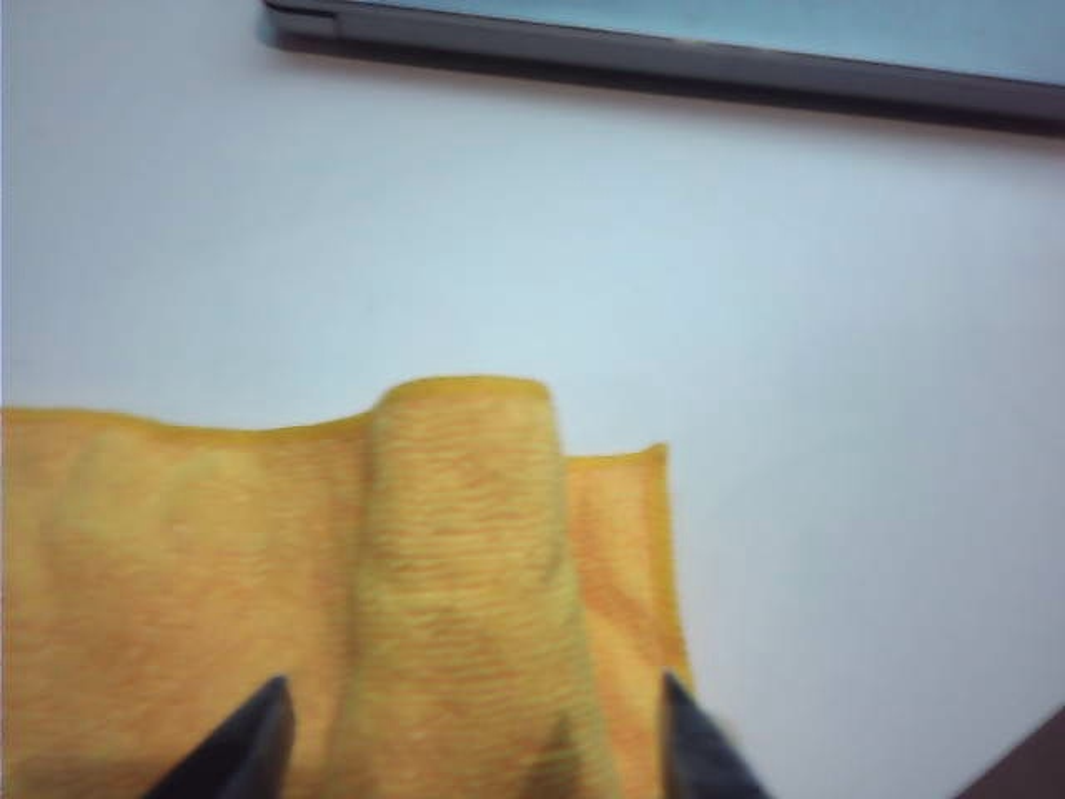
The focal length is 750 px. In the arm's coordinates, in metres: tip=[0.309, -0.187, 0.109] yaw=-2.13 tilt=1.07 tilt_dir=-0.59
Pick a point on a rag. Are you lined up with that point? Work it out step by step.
Rag: pixel (252, 583)
Spot straight below the gripper: (474, 751)
Gap right in the picture ≈ -0.050 m
Gap up in the picture ≈ 0.034 m
Picture right, in the arm's axes = (cos(yaw), sin(yaw)) = (cos(-2.13), sin(-2.13)) = (-0.531, -0.848)
Picture up, in the arm's axes = (-sin(yaw), cos(yaw)) = (0.848, -0.531)
Move = gap right * picture right + gap up * picture up = -0.050 * (-0.531, -0.848) + 0.034 * (0.848, -0.531) = (0.055, 0.024) m
Goal = tip + move = (0.309, -0.187) + (0.055, 0.024) = (0.364, -0.163) m
Length of the move = sqrt(0.055^2 + 0.024^2) = 0.060 m
Lined up (within 0.02 m)? 0.060 >= 0.02, so no
